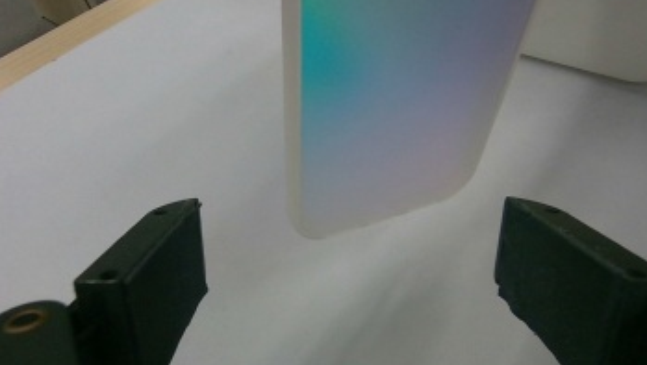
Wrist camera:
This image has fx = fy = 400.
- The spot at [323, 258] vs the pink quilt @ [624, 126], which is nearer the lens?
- I'd need a view that shows the pink quilt, and this one doesn't.
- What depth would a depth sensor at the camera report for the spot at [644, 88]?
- Its depth is about 25.5 centimeters.
